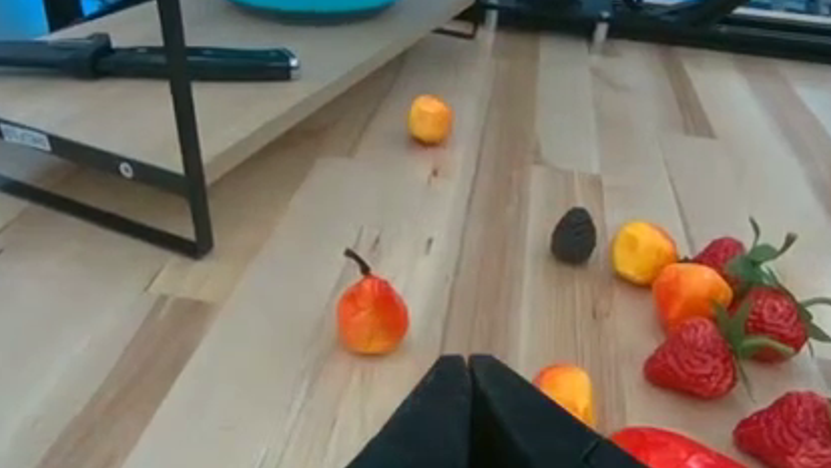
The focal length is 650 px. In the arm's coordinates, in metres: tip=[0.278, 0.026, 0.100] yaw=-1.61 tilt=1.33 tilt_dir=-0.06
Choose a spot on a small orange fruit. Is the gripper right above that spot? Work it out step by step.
Small orange fruit: pixel (432, 111)
Going straight down, the gripper lands: below the image
Offset right in the image ~ 0.004 m
Offset up in the image ~ 0.319 m
Image right, in the arm's axes = (cos(yaw), sin(yaw)) = (cos(-1.61), sin(-1.61)) = (-0.039, -0.999)
Image up, in the arm's axes = (-sin(yaw), cos(yaw)) = (0.999, -0.039)
Move = offset right * image right + offset up * image up = 0.004 * (-0.039, -0.999) + 0.319 * (0.999, -0.039) = (0.319, -0.016) m
Target = tip + move = (0.278, 0.026) + (0.319, -0.016) = (0.597, 0.010) m
Length of the move = sqrt(0.319**2 + (-0.016)**2) = 0.319 m
Lined up (within 0.02 m)? 0.319 >= 0.02, so no
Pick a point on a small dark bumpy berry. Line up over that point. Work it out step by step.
Small dark bumpy berry: pixel (575, 236)
Going straight down, the gripper lands: below the image
Offset right in the image ~ 0.075 m
Offset up in the image ~ 0.202 m
Image right, in the arm's axes = (cos(yaw), sin(yaw)) = (cos(-1.61), sin(-1.61)) = (-0.039, -0.999)
Image up, in the arm's axes = (-sin(yaw), cos(yaw)) = (0.999, -0.039)
Move = offset right * image right + offset up * image up = 0.075 * (-0.039, -0.999) + 0.202 * (0.999, -0.039) = (0.199, -0.083) m
Target = tip + move = (0.278, 0.026) + (0.199, -0.083) = (0.477, -0.057) m
Length of the move = sqrt(0.199**2 + (-0.083)**2) = 0.216 m
Lined up before the move (within 0.02 m)? 0.216 >= 0.02, so no
